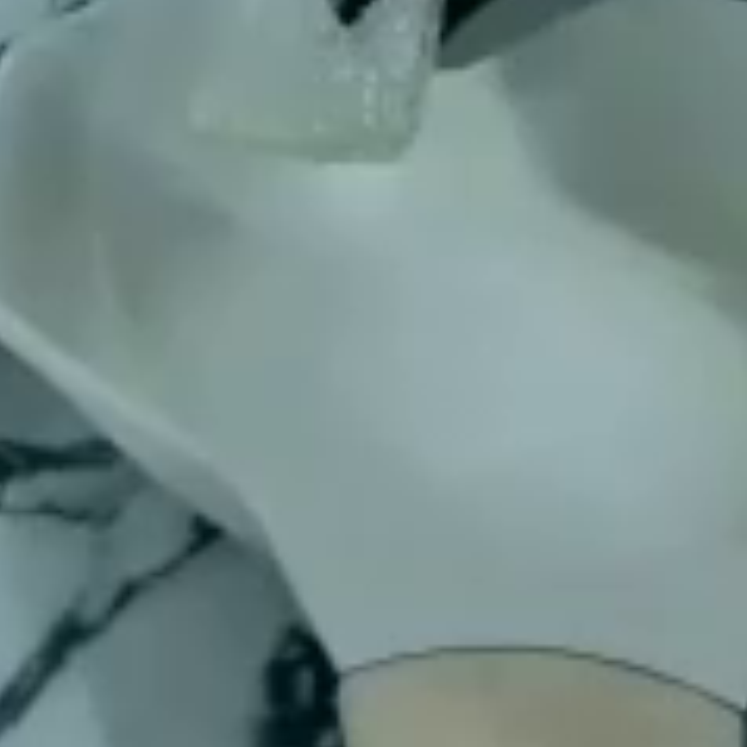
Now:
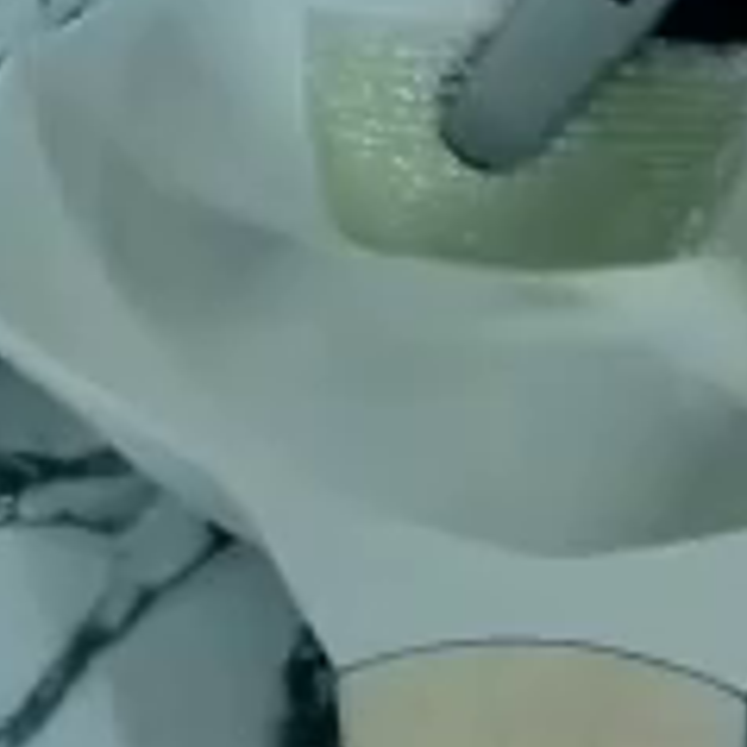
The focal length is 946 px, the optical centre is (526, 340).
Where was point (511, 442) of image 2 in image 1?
[500, 451]
